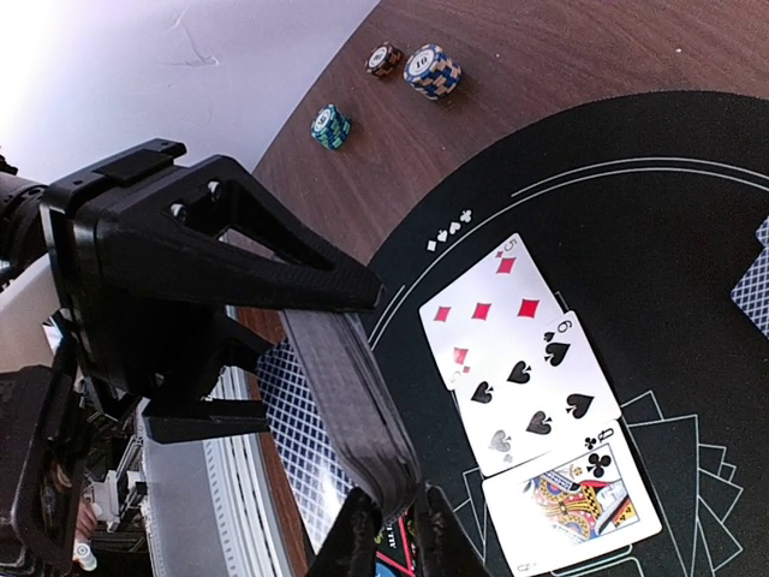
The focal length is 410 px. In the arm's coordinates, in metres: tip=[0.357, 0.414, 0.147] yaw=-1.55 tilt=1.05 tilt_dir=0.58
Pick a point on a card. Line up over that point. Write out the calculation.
Card: at (572, 505)
Spot straight below the gripper: (568, 467)
Gap right in the picture ≈ 0.002 m
Gap up in the picture ≈ -0.020 m
Picture right, in the arm's axes = (cos(yaw), sin(yaw)) = (cos(-1.55), sin(-1.55)) = (0.021, -1.000)
Picture up, in the arm's axes = (-sin(yaw), cos(yaw)) = (1.000, 0.021)
Move = gap right × picture right + gap up × picture up = 0.002 × (0.021, -1.000) + (-0.020) × (1.000, 0.021) = (-0.020, -0.002) m
Goal = tip + move = (0.357, 0.414) + (-0.020, -0.002) = (0.337, 0.412) m
Length of the move = √((-0.020)² + (-0.002)²) = 0.02010 m
Lined up before moving (within 0.02 m)? 0.02010 ≥ 0.02, so no
